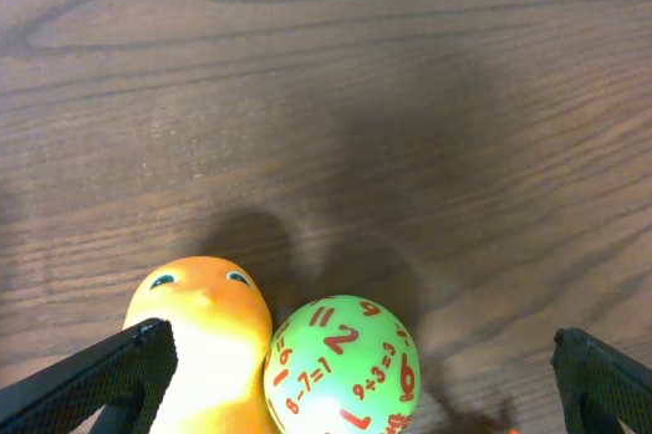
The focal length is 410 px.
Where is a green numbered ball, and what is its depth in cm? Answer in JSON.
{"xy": [341, 360], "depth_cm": 14.7}
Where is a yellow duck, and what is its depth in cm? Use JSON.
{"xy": [199, 292], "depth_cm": 15.6}
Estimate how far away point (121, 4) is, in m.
0.26
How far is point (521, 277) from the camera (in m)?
0.22
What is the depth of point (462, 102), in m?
0.24
